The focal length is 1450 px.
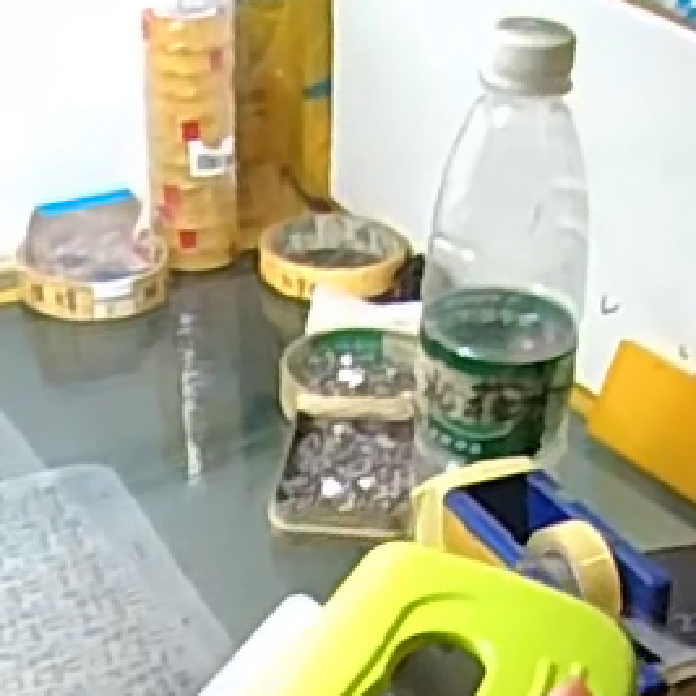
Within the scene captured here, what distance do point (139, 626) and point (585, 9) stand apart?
14.56 inches

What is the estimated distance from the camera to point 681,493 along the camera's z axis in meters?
0.676

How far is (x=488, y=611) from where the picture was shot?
1.021 ft

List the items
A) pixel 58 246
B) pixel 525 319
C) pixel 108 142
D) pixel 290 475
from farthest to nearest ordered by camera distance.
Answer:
pixel 108 142
pixel 58 246
pixel 290 475
pixel 525 319

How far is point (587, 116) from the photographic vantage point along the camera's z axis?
2.383ft

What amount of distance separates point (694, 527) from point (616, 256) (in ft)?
0.478

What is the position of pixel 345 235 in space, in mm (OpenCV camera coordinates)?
(-1, -69, 918)

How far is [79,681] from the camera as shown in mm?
543

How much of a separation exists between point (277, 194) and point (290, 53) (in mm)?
91

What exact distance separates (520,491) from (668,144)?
0.755 feet

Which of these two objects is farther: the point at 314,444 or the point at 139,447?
the point at 139,447

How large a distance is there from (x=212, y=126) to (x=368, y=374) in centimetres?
19.6

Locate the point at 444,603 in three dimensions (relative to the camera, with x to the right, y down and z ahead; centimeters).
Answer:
(2.1, 5.6, 31.3)

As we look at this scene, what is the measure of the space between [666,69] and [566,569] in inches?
11.41

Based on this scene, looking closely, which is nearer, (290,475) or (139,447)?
(290,475)

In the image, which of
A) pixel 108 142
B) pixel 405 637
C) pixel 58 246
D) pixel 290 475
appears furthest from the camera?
pixel 108 142

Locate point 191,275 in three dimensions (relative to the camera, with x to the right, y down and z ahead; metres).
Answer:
(-0.094, -0.044, 0.901)

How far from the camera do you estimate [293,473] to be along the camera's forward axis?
0.667m

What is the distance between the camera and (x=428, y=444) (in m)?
0.583

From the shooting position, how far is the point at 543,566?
0.482 m

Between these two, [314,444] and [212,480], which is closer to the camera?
[314,444]

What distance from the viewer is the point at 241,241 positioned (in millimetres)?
917

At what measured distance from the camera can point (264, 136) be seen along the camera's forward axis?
3.169 feet
